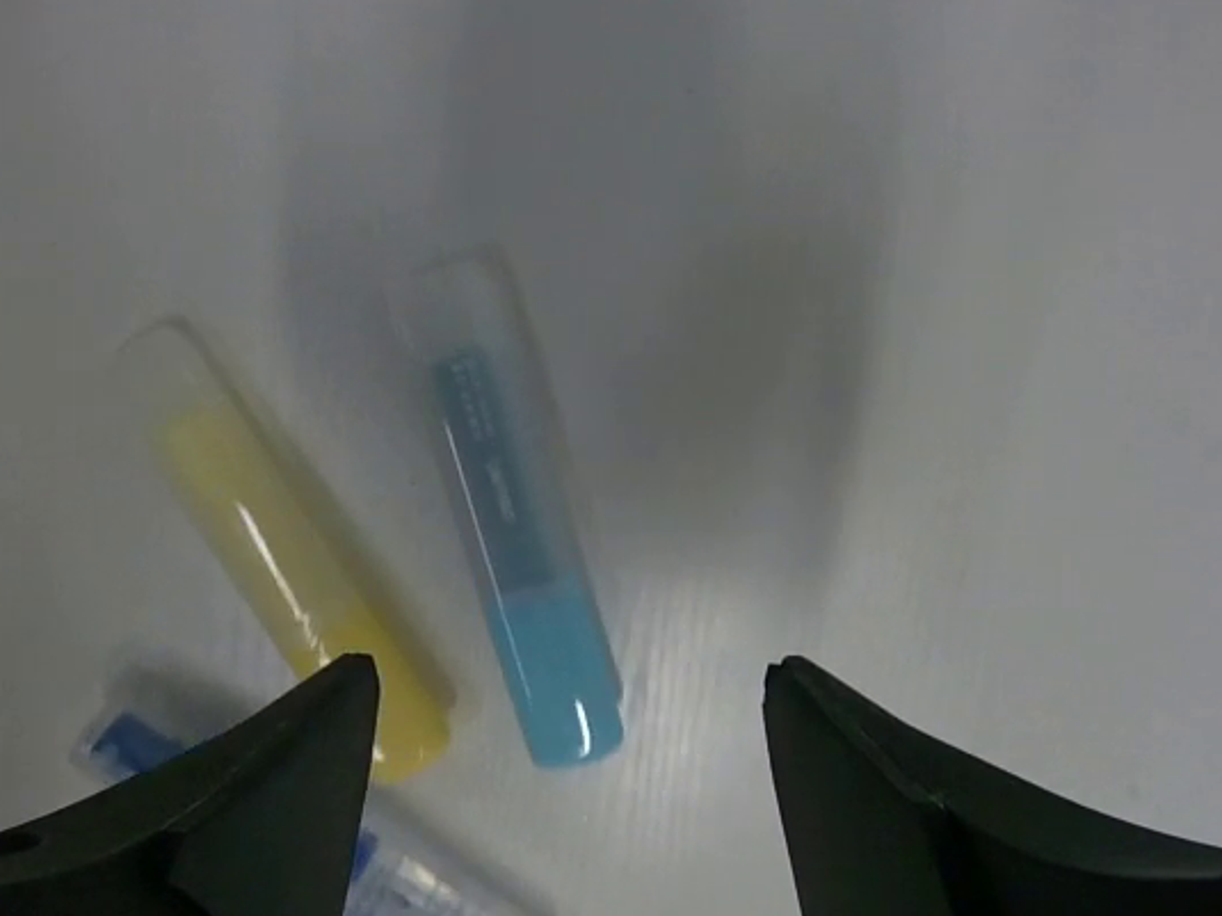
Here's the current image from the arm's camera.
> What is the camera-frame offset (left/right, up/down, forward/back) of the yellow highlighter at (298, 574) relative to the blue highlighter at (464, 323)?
left: 0.042 metres, down: 0.057 metres, forward: 0.013 metres
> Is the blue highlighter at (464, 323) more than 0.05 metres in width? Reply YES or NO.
NO
